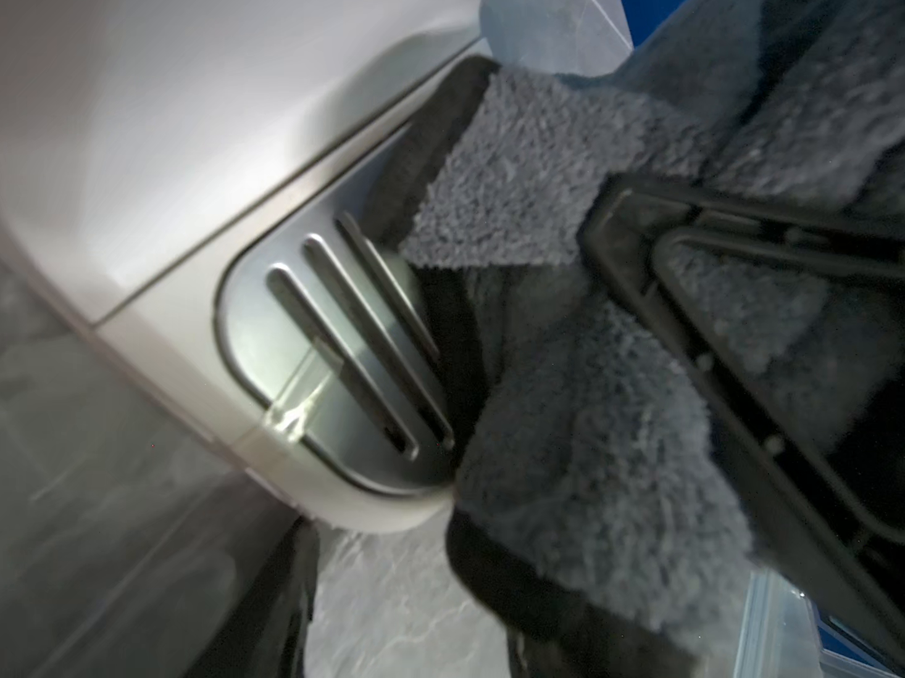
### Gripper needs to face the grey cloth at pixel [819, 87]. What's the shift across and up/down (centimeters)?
6.5 to the right, 8.7 up

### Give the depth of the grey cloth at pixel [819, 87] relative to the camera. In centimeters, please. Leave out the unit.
6.5

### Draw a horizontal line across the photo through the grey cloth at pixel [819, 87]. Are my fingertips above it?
no

